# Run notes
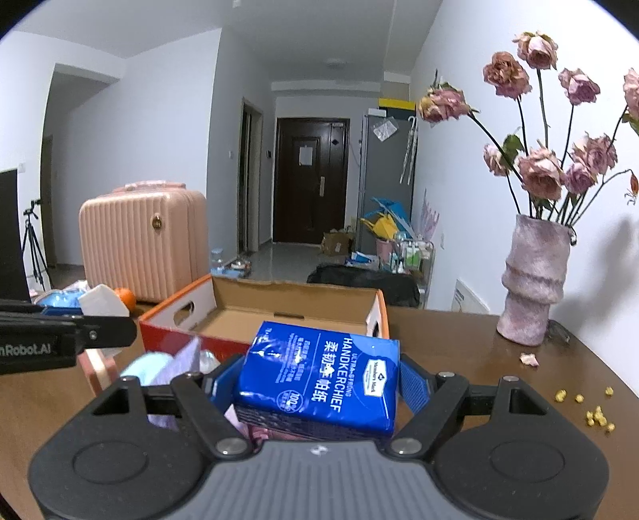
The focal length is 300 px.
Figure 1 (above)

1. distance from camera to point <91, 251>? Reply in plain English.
I'd say 2 ft.
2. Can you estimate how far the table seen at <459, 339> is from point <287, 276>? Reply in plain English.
approx 10 ft
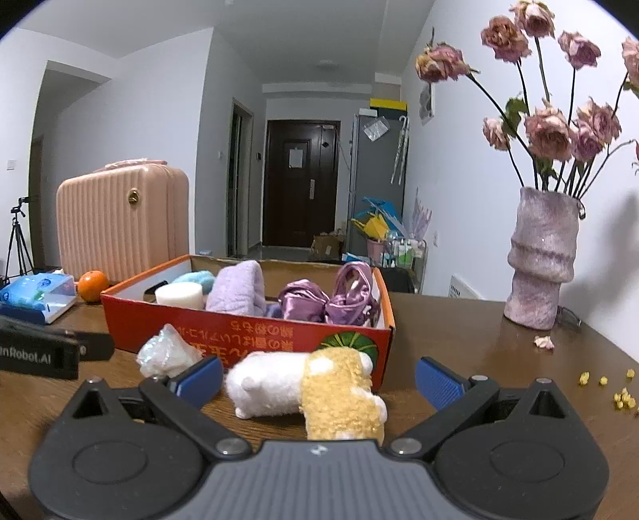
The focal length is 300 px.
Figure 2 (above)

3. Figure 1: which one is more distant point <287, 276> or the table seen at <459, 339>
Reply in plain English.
That would be point <287, 276>.
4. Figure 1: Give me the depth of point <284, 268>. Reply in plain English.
Roughly 12 ft.
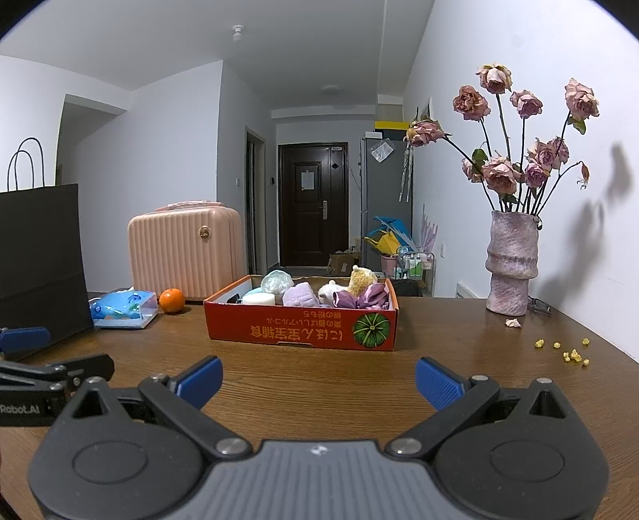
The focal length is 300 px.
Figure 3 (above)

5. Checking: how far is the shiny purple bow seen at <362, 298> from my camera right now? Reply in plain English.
Looks like 2 ft.
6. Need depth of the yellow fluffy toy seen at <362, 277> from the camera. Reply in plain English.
The camera is 2 ft from the yellow fluffy toy seen at <362, 277>.
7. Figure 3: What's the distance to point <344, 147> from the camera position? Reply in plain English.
15 ft, roughly.
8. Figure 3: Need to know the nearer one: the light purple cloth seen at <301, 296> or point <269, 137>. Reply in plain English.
That would be the light purple cloth seen at <301, 296>.
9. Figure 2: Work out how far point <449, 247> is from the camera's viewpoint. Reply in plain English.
The depth is 5 ft.
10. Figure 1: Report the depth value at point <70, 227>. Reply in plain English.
The depth is 9 ft.
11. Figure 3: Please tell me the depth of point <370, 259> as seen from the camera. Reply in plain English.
That's 11 ft.
